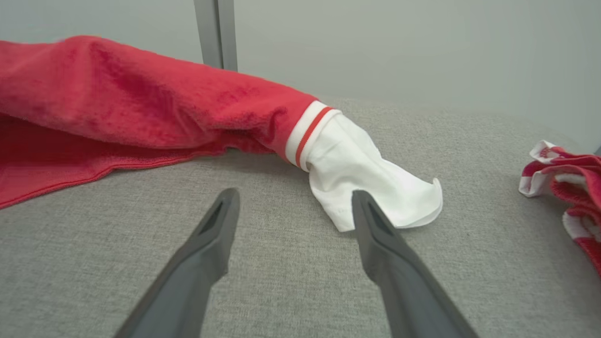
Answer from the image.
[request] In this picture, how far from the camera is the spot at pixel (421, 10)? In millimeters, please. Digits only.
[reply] 543
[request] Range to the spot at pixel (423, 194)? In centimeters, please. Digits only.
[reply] 18.7
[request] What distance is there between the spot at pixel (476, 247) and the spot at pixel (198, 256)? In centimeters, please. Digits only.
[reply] 18.1
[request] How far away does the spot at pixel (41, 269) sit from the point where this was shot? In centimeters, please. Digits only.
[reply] 14.2
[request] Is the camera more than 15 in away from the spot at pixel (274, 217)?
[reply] No
